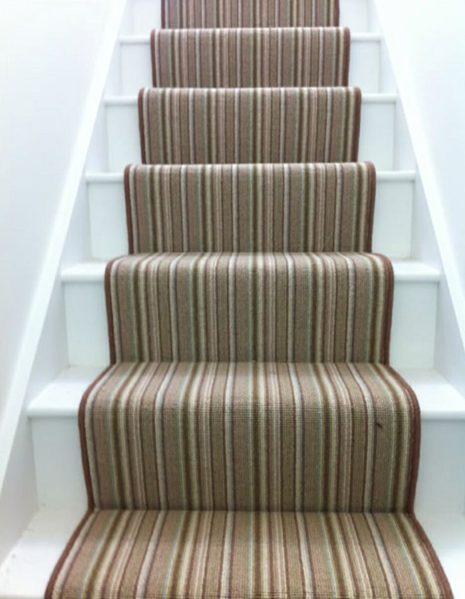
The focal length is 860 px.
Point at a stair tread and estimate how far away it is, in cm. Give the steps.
Pixel: (99, 272)
Edge pixels: (61, 272), (437, 272)
Span in the image = 437 − 61 = 376 px
True span ≈ 82.3 cm
Depth = focal length × true span ÷ span in the image = 860 × 82.3 ÷ 376 = 188.2 cm
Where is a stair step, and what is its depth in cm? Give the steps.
Pixel: (403, 318)
Edge pixels: (67, 313), (433, 315)
Span in the image = √((433 − 67)² + (315 − 313)²) = 366 px
True span ≈ 79.8 cm
Depth = focal length × true span ÷ span in the image = 860 × 79.8 ÷ 366 = 187.5 cm
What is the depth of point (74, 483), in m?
1.70
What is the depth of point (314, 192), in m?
2.00
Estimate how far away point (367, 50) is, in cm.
244.3
